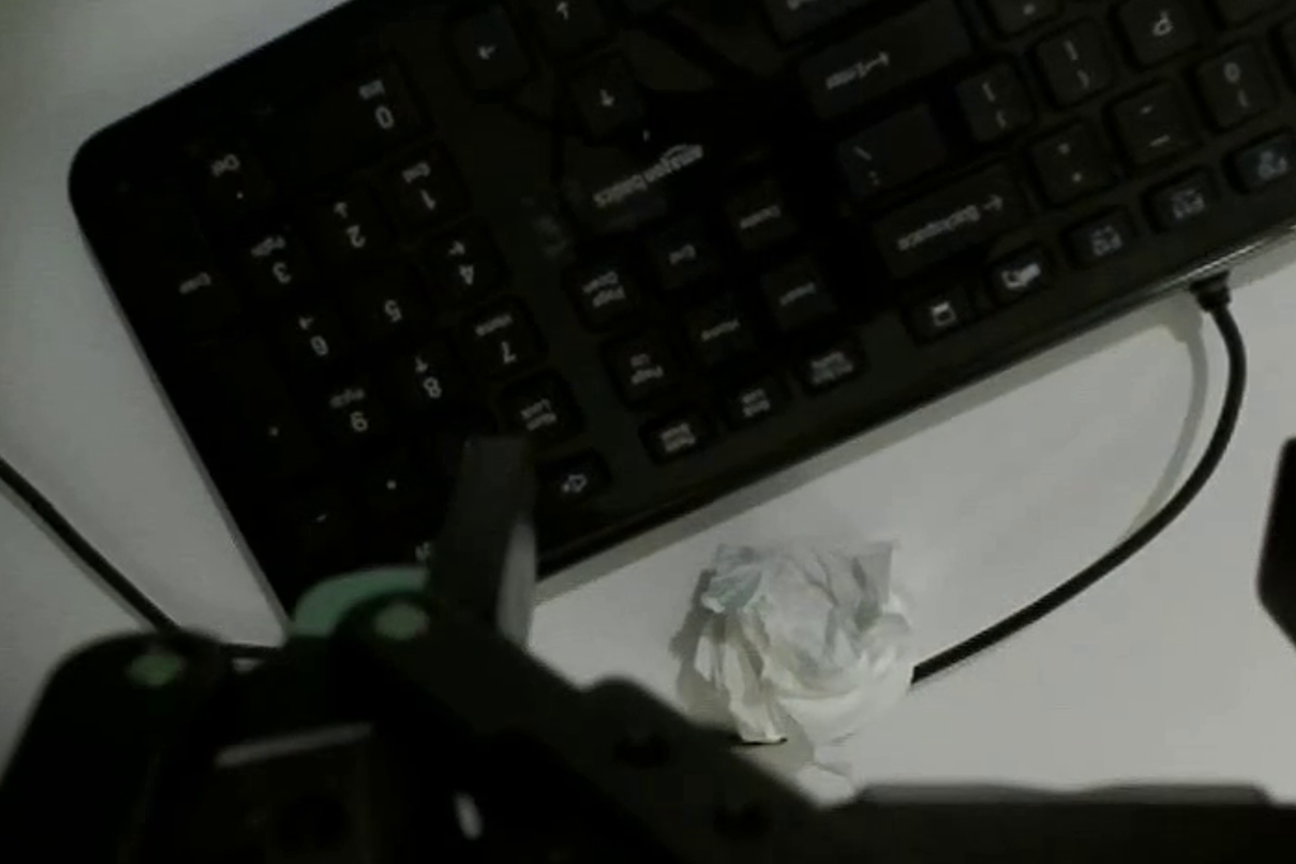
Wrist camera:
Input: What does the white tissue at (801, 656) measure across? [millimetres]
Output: about 51 millimetres
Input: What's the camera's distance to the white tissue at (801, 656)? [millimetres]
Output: about 311 millimetres
